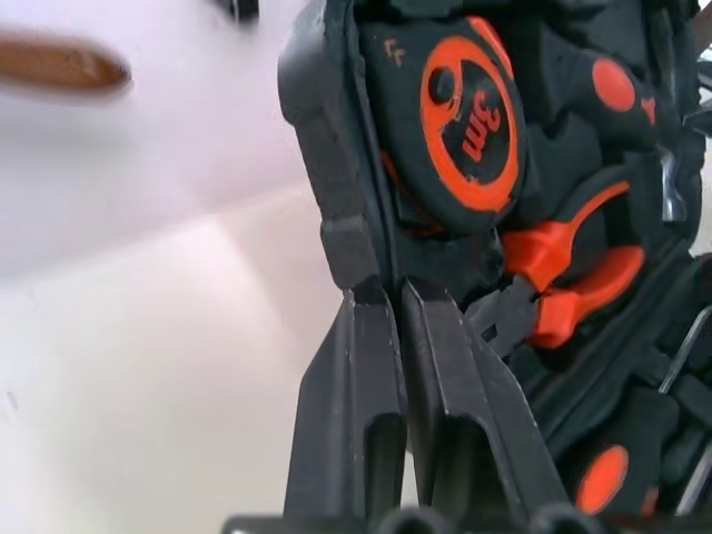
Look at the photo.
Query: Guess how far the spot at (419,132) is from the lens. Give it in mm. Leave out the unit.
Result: 101
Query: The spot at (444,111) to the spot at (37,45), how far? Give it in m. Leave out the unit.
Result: 0.228
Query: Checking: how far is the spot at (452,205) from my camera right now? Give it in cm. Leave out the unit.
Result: 10.9
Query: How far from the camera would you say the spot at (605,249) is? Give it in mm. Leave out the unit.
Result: 189
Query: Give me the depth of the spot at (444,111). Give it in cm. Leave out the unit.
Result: 10.7
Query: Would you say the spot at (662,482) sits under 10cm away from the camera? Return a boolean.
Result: False
